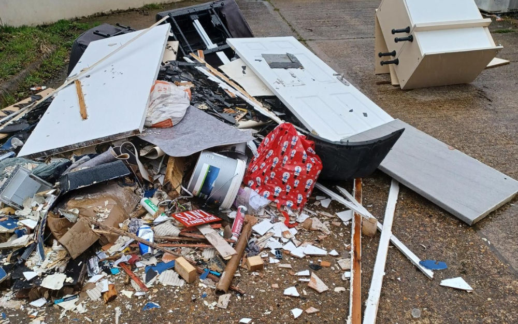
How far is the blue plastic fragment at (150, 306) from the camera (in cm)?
231.8
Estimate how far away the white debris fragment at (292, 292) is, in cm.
244.9
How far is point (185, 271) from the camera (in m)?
2.45
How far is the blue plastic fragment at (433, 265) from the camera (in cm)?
266.8
